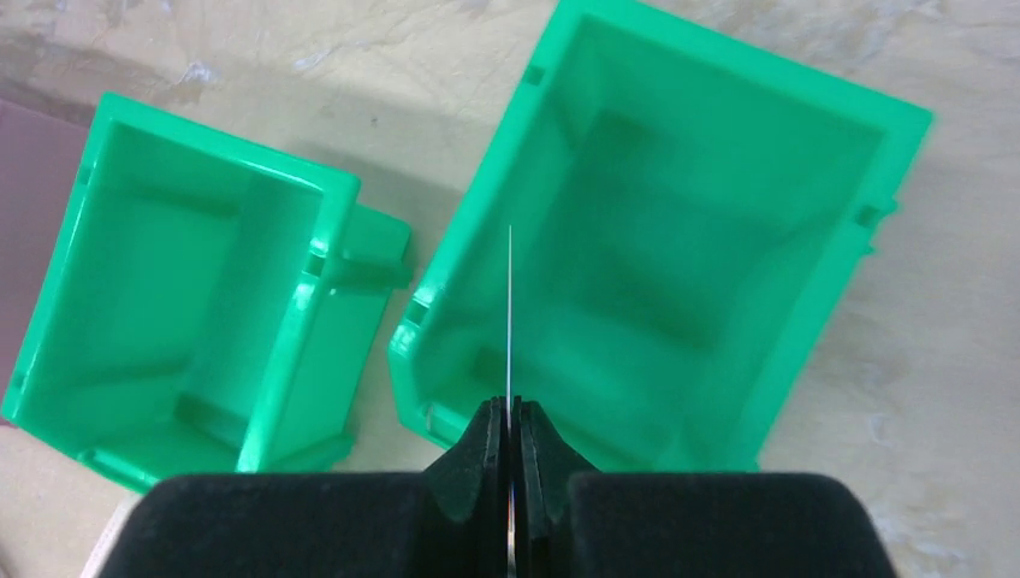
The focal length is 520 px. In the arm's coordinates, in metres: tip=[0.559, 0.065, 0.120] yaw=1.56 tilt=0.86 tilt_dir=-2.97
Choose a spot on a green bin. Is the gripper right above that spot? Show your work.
Green bin: pixel (723, 145)
Spot straight below the gripper: (556, 393)
Gap right in the image ≈ 0.075 m
Gap up in the image ≈ 0.104 m
Image right, in the arm's axes = (cos(yaw), sin(yaw)) = (cos(1.56), sin(1.56)) = (0.011, 1.000)
Image up, in the arm's axes = (-sin(yaw), cos(yaw)) = (-1.000, 0.011)
Move = gap right · image right + gap up · image up = 0.075 · (0.011, 1.000) + 0.104 · (-1.000, 0.011) = (-0.103, 0.076) m
Goal = tip + move = (0.559, 0.065) + (-0.103, 0.076) = (0.456, 0.141) m
Length of the move = √((-0.103)² + 0.076²) = 0.128 m
Lined up (within 0.02 m)? 0.128 ≥ 0.02, so no
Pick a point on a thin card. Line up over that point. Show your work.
Thin card: pixel (509, 301)
Spot straight below the gripper: (556, 393)
Gap right in the image ≈ -0.020 m
Gap up in the image ≈ 0.043 m
Image right, in the arm's axes = (cos(yaw), sin(yaw)) = (cos(1.56), sin(1.56)) = (0.011, 1.000)
Image up, in the arm's axes = (-sin(yaw), cos(yaw)) = (-1.000, 0.011)
Move = gap right · image right + gap up · image up = -0.020 · (0.011, 1.000) + 0.043 · (-1.000, 0.011) = (-0.043, -0.020) m
Goal = tip + move = (0.559, 0.065) + (-0.043, -0.020) = (0.516, 0.045) m
Length of the move = √((-0.043)² + (-0.020)²) = 0.047 m
Lined up before moving (within 0.02 m)? 0.047 ≥ 0.02, so no
